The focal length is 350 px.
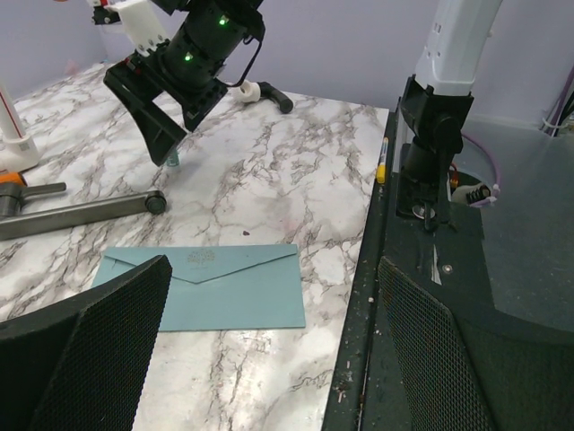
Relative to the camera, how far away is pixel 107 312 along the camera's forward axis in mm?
97

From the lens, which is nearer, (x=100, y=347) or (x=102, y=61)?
(x=100, y=347)

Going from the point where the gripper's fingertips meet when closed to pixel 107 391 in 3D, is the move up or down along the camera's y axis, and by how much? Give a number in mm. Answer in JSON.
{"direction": "down", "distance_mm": 30}

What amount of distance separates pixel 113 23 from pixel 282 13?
43.3 centimetres

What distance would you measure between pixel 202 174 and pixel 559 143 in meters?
0.662

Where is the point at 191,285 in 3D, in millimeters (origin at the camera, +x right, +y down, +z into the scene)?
(-104, 69, 369)

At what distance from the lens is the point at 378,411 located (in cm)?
29.0

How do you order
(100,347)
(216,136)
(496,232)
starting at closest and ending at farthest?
(100,347), (496,232), (216,136)

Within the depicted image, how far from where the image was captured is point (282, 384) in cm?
30.1

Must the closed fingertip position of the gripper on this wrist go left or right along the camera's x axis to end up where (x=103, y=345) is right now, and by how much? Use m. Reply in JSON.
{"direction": "left", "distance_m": 0.045}

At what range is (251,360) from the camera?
1.035ft

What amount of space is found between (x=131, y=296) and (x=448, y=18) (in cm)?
42.7

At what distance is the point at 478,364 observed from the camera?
0.075m

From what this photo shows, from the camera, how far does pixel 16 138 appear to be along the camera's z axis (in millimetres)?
478

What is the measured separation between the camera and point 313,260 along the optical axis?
410mm

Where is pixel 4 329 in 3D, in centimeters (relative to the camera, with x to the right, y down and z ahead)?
(-6.2, 2.4, 7.5)

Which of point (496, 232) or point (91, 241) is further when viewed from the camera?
point (496, 232)

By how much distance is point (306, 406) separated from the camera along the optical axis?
0.289m

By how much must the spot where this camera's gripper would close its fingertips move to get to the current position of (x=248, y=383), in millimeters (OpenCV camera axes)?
(-29, 121, 150)

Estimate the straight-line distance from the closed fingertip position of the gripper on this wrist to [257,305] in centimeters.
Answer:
22.0

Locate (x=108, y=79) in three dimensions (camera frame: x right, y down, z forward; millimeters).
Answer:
(-191, -148, 367)

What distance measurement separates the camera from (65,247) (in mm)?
403

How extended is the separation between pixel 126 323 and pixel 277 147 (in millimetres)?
512

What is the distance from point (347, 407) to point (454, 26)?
400 millimetres

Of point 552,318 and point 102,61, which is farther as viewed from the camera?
point 102,61

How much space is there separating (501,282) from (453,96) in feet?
0.740

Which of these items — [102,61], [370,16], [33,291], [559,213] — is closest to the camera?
[33,291]
